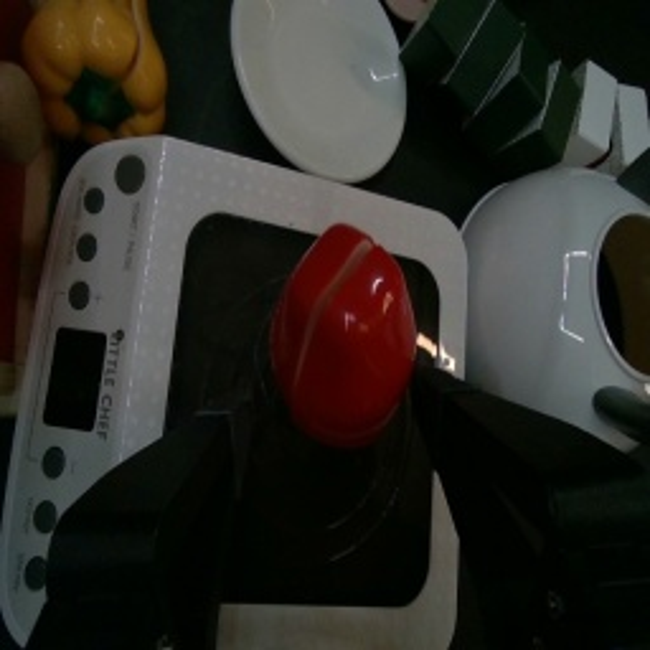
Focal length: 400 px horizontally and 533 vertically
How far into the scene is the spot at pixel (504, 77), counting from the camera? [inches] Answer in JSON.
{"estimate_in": 8.0}
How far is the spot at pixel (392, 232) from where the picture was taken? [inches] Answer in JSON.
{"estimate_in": 7.1}
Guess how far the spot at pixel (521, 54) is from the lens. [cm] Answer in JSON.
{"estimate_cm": 19.7}
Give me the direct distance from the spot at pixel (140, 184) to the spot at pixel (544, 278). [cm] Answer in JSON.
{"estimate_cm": 16.9}
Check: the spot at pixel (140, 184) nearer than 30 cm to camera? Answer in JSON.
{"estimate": true}
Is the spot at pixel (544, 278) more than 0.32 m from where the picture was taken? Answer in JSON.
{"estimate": false}
